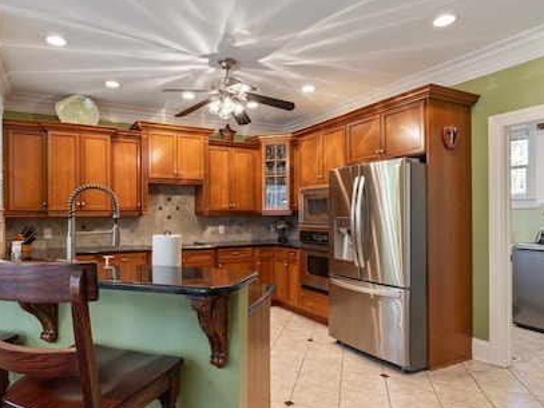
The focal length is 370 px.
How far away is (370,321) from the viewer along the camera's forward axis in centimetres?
331

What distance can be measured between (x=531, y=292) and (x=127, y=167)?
4.88 m

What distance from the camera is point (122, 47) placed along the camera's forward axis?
296 centimetres

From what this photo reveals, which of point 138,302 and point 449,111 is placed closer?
point 138,302

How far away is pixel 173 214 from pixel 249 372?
3.75 meters

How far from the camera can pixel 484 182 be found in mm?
3433

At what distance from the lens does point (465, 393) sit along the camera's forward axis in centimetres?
279

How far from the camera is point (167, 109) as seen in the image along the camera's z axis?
4735 millimetres

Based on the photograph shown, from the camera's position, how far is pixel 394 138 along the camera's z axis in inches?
137

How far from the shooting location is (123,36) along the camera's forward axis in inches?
110

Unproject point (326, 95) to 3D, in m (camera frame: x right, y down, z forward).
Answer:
(0.61, -1.26, 4.49)

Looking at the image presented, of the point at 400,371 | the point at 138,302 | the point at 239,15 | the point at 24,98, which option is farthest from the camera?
the point at 24,98

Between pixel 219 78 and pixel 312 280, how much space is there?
8.16ft

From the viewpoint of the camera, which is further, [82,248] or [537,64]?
[82,248]

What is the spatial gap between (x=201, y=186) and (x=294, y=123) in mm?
1770

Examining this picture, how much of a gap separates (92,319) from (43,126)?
3.26m

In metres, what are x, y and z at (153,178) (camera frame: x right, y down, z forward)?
(-1.53, -0.32, 4.53)

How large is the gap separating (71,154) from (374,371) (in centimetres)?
381

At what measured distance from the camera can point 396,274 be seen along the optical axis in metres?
3.13

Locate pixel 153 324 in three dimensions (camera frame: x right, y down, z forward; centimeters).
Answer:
(-49, 49, 144)

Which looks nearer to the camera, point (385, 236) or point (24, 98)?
point (385, 236)

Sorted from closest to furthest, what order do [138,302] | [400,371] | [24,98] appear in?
[138,302] < [400,371] < [24,98]

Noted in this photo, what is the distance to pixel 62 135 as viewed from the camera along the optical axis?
13.0 feet
